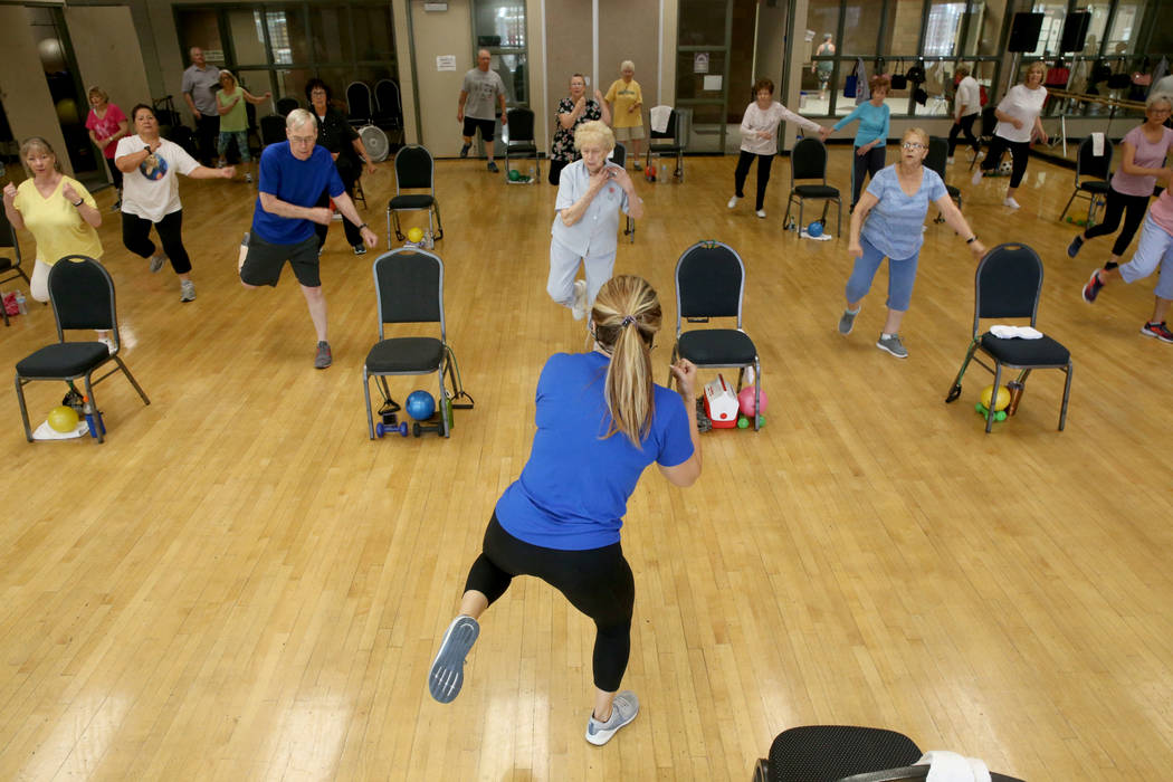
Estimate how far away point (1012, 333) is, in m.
4.49
